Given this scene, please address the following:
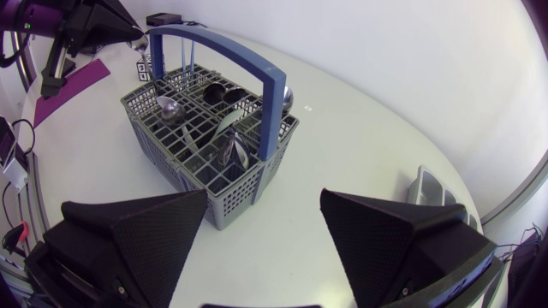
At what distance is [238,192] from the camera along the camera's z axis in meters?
0.196

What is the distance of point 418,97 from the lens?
19.77 inches

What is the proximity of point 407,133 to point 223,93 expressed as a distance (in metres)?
0.568

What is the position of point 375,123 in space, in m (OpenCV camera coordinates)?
(0.313, -0.059, 0.494)

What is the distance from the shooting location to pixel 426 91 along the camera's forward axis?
18.49 inches

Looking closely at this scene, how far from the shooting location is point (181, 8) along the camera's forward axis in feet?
2.791

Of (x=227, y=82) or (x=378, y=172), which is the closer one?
(x=227, y=82)

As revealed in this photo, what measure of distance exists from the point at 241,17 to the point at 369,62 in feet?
1.844

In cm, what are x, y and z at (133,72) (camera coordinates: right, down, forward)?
(-41.9, -22.7, 47.9)

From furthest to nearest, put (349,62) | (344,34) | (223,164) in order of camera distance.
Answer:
1. (349,62)
2. (344,34)
3. (223,164)

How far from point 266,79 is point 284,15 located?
0.653 metres

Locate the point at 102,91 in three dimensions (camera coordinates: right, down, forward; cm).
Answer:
(-47.5, -15.2, 40.1)

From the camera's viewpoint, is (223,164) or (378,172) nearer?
(223,164)

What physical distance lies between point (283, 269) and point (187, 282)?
130 millimetres

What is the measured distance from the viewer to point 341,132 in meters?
0.437

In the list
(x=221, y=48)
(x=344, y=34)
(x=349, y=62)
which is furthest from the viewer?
(x=349, y=62)

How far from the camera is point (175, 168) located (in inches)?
6.60

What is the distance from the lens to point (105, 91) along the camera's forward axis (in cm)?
40.5

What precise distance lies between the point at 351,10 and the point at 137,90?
0.635 m

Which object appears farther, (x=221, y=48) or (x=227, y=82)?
(x=227, y=82)

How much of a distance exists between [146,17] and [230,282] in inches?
51.24

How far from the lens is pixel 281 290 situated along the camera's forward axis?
0.670 ft

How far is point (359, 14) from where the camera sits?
0.474 m
